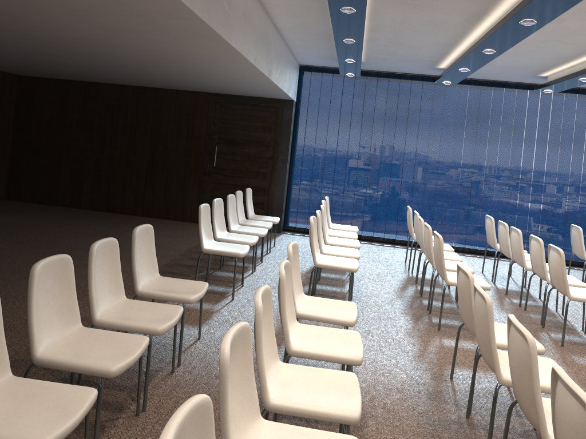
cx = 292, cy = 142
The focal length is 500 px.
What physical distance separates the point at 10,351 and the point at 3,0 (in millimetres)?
2501

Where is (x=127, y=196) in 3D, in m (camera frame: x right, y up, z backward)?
(-3.14, -1.04, -9.52)

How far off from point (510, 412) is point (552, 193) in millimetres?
7174

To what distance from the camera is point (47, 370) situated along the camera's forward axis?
3.27 metres

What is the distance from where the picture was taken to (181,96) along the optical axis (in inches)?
371

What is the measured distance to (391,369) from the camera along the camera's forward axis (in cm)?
381

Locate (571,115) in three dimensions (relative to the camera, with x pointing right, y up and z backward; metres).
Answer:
(4.91, 0.48, -8.83)

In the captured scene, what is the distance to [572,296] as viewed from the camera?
4.74 m

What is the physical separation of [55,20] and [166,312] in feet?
8.56

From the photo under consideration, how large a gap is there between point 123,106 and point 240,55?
5347mm

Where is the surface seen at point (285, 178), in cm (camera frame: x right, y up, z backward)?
(-14, -66, -919)

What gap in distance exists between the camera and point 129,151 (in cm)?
953

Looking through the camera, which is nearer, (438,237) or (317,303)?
(317,303)

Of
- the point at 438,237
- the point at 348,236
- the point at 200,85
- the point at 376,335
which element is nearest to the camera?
the point at 376,335

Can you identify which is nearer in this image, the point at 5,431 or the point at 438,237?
the point at 5,431

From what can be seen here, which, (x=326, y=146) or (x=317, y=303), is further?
(x=326, y=146)

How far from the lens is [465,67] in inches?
270

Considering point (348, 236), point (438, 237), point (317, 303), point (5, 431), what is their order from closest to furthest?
point (5, 431) < point (317, 303) < point (438, 237) < point (348, 236)

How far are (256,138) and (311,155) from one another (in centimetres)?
107

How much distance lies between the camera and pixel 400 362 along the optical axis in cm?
396

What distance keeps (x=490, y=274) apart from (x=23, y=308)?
6221mm

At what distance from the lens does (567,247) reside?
878 centimetres

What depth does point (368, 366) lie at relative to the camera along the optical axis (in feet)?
12.5
